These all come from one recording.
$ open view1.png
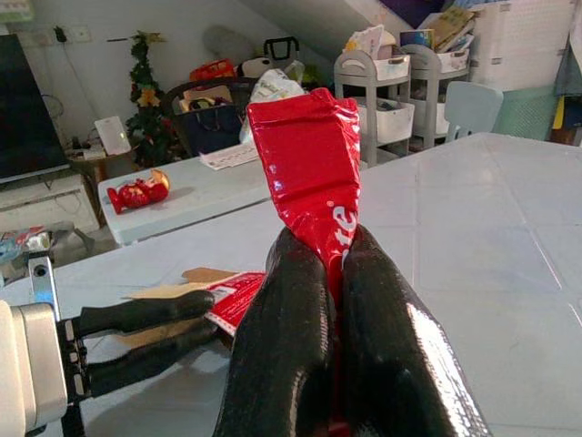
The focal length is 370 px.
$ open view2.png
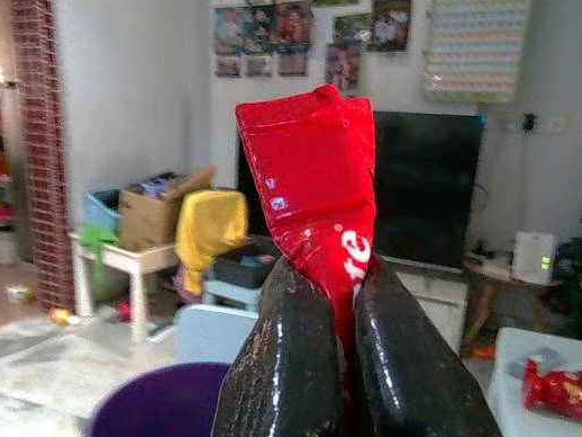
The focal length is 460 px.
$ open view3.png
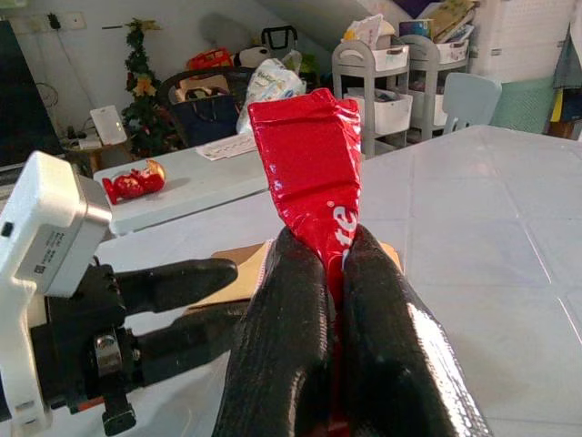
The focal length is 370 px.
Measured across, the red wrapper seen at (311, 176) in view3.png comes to 0.8 inches.
